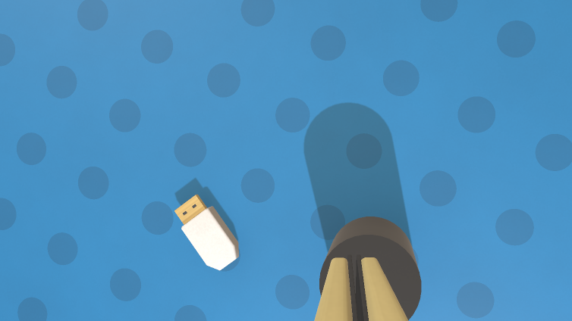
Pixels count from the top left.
**Question:** Say how far the tool tip is from the plug. Answer in inches.
**Answer:** 6.6 in.

**Question:** Say how far the tool tip is from the cylinder. Answer in inches.
**Answer:** 4.5 in.

**Question:** Say how far the tool tip is from pixel column 546, row 193. Answer in inches.
**Answer:** 6.9 in.

**Question:** Say how far the tool tip is from pixel column 125, row 110. Answer in inches.
**Answer:** 8.0 in.

